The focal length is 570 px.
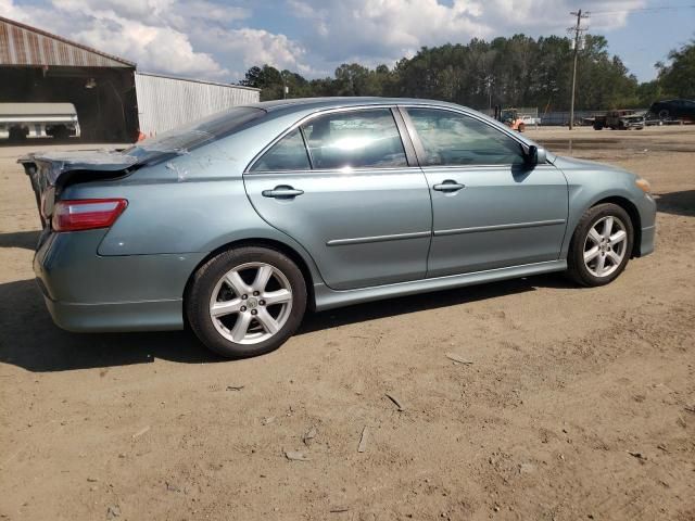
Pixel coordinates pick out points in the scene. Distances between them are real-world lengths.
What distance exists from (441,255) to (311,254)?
3.31 ft

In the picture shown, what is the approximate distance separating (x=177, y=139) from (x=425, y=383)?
7.56 feet

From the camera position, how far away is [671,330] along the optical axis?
390 centimetres

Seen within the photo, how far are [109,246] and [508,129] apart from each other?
3.08m

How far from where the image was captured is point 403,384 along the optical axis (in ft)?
10.6

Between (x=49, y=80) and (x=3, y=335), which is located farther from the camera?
(x=49, y=80)

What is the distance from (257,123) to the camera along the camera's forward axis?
3.67 m

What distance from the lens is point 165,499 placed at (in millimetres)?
2303

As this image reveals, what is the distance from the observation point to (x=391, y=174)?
389 centimetres

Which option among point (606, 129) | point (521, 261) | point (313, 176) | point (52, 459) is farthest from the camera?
point (606, 129)

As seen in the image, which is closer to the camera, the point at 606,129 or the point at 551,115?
the point at 606,129

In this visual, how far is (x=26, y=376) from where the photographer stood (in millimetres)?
3385

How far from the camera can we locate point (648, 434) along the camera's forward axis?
2.70 m

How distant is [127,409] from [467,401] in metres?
1.79

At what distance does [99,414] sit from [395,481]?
5.27ft

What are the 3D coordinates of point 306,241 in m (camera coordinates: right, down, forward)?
(-0.26, -0.12, 3.62)

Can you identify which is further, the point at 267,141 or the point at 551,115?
the point at 551,115

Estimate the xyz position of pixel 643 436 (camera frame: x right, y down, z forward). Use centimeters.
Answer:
(138, 83, 268)

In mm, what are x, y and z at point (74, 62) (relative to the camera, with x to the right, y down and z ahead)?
(-13720, -9956, 28766)

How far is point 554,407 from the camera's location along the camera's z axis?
2.94 meters

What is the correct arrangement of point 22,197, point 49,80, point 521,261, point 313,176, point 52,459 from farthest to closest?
1. point 49,80
2. point 22,197
3. point 521,261
4. point 313,176
5. point 52,459

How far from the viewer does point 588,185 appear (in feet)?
15.1

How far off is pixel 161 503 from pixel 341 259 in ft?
6.26
